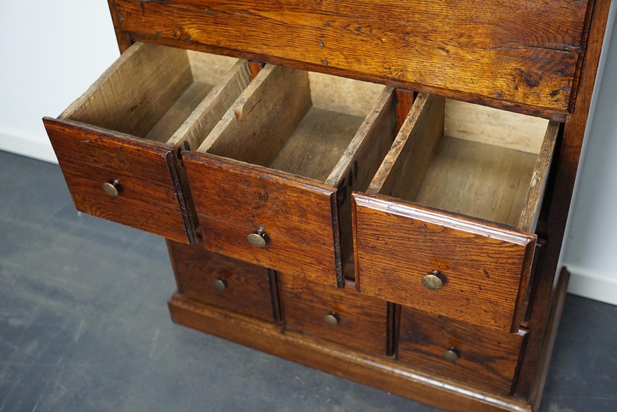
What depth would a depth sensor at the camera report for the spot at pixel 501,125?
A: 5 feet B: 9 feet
A: 5 feet
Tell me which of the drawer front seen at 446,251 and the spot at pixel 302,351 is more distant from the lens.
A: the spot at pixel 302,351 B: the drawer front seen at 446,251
A: the spot at pixel 302,351
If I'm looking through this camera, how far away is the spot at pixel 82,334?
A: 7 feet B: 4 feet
A: 7 feet
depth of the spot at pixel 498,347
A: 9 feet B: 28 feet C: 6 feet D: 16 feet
C: 6 feet
